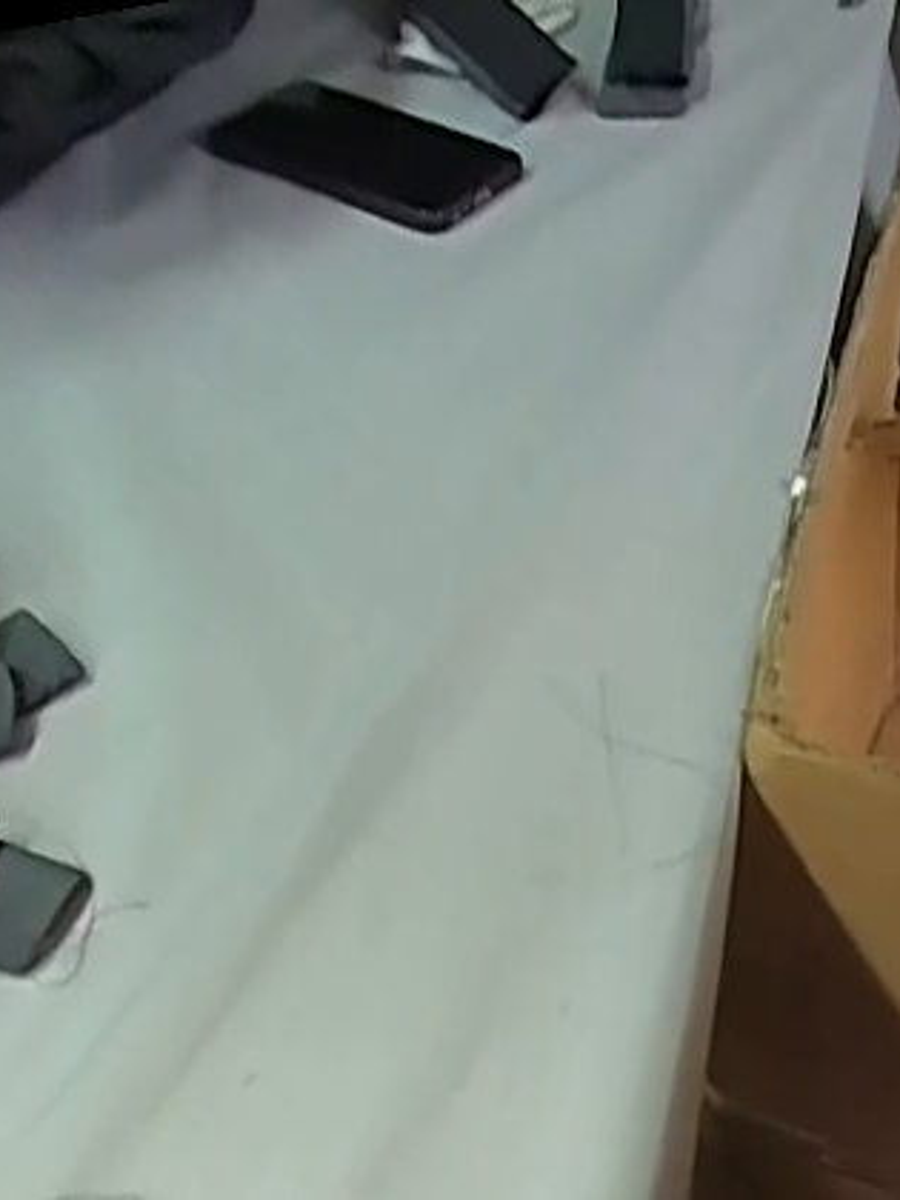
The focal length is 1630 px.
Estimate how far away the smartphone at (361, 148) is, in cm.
82.5
